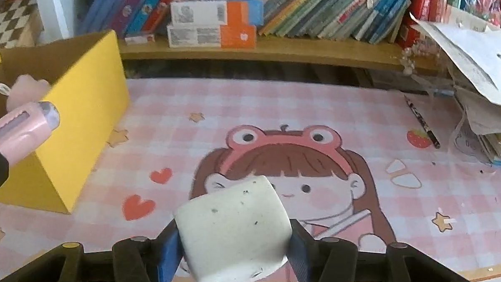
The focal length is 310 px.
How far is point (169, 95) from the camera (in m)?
0.454
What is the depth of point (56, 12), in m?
0.426
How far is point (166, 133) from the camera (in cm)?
38.5
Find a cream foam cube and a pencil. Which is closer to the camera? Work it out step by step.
Cream foam cube: pixel (235, 232), depth ≈ 12.6 cm
Pencil: pixel (421, 119), depth ≈ 38.9 cm
Compare the depths: 12.6 < 38.9
Closer: cream foam cube
